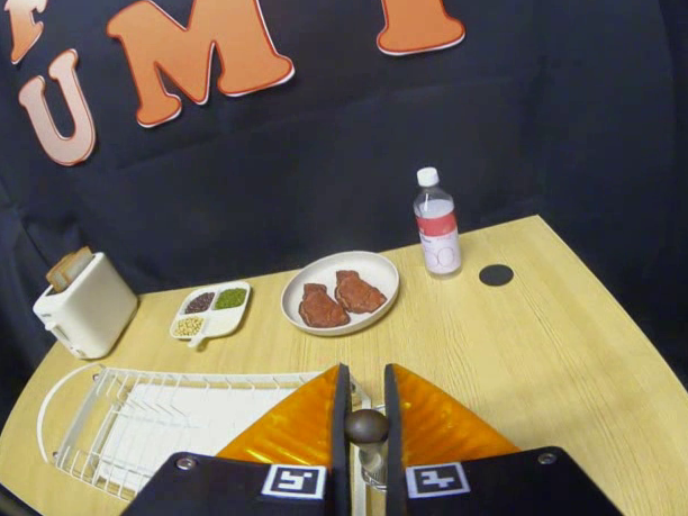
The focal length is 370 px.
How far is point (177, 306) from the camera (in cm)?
65.5
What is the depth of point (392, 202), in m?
0.691
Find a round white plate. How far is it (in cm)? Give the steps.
Pixel: (370, 263)
Endpoints: (283, 313), (399, 274)
Apparent size = sqrt((399 - 283)**2 + (313 - 274)**2) = 122 px
Actual size ~ 19.2 cm
Distance = focal length * actual size / apparent size = 370 * 19.2 / 122 = 58.2 cm
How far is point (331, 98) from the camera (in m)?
0.599
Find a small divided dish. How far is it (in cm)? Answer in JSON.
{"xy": [205, 319], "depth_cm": 57.2}
